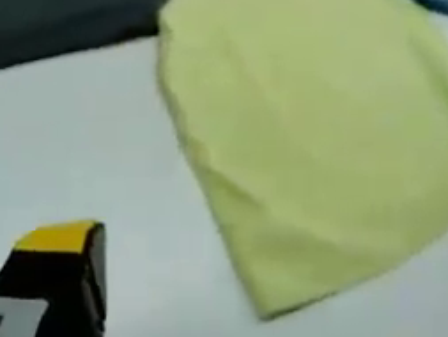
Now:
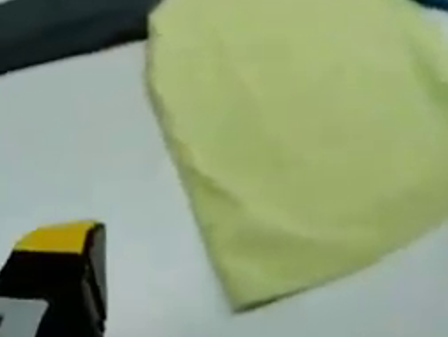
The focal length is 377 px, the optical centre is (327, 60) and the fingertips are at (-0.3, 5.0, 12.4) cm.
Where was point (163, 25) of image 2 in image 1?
[174, 21]
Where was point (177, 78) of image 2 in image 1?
[190, 76]
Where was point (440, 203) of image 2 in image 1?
out of view
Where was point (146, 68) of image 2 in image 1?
[158, 64]
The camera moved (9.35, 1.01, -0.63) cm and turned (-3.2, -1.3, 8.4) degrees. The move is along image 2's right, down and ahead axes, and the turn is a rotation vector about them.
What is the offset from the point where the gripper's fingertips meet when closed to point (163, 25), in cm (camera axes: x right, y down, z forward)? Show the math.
Match in image 1: (174, 21)
Lens distortion: too large to triangulate
Depth ≈ 32.3 cm
Right of the camera ≈ -15.1 cm
Down from the camera ≈ -3.2 cm
Offset = (right, down, depth) - fingertips = (-15.1, -3.2, 32.3) - (-0.3, 5.0, 12.4) = (-14.8, -8.2, 19.9) cm
Between the fingers? no
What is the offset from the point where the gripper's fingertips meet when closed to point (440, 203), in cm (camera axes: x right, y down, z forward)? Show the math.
Match in image 1: out of view, so can't triangulate
Depth ≈ 26.3 cm
Right of the camera ≈ 8.6 cm
Down from the camera ≈ 10.8 cm
Offset = (right, down, depth) - fingertips = (8.6, 10.8, 26.3) - (-0.3, 5.0, 12.4) = (8.9, 5.8, 13.9) cm
Between the fingers? no
